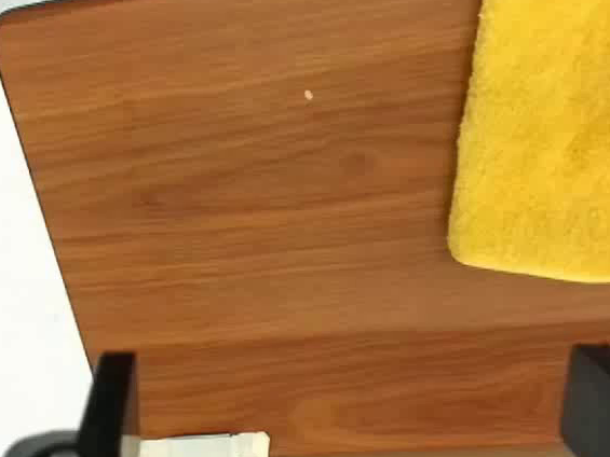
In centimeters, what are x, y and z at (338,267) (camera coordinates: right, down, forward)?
(2.2, 2.7, 53.2)

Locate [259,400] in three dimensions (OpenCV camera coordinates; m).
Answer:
(-0.034, 0.128, 0.580)

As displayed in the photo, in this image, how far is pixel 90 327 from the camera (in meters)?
0.56

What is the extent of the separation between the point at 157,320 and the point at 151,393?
0.07 meters

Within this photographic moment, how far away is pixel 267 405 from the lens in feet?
1.91

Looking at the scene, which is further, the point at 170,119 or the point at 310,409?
the point at 310,409

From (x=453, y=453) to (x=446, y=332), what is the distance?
10.3 centimetres

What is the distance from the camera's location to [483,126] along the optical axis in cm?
48.1

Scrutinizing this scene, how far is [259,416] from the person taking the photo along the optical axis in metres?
0.59

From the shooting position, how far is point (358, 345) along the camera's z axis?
55.4 centimetres

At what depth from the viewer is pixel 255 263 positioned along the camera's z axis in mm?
535

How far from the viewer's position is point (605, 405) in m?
0.14

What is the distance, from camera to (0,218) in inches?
51.17

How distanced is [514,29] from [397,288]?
17.5 cm

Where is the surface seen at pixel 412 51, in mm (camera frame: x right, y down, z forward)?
(61, -101, 474)

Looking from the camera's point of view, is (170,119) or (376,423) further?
(376,423)

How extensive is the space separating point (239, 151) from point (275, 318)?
123mm

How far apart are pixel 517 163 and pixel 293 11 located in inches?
6.26

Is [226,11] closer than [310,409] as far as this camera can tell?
Yes

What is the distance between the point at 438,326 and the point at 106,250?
23.3 centimetres

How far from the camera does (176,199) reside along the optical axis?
521mm
